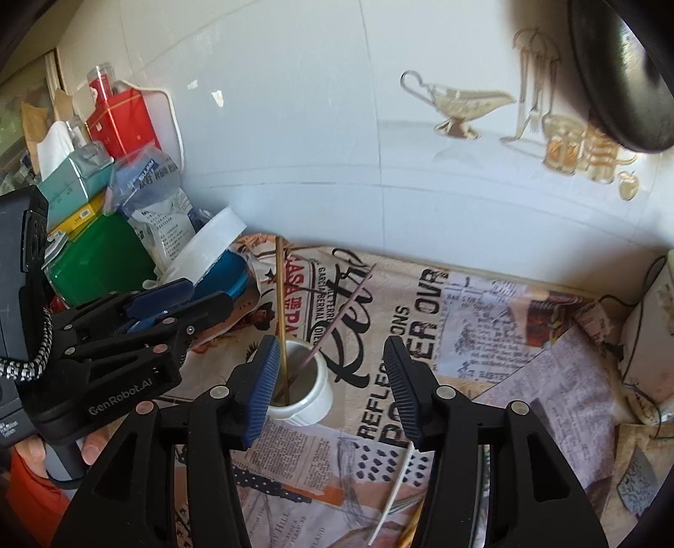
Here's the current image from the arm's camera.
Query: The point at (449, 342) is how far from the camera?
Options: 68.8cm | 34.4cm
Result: 34.4cm
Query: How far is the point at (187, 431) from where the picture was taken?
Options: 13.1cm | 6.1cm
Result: 6.1cm
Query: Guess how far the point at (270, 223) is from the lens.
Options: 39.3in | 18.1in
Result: 18.1in
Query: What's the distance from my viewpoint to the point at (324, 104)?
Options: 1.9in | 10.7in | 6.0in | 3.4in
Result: 10.7in
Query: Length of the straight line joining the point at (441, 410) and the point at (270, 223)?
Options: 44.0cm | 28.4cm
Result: 44.0cm
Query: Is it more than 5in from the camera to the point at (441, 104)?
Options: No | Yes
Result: Yes
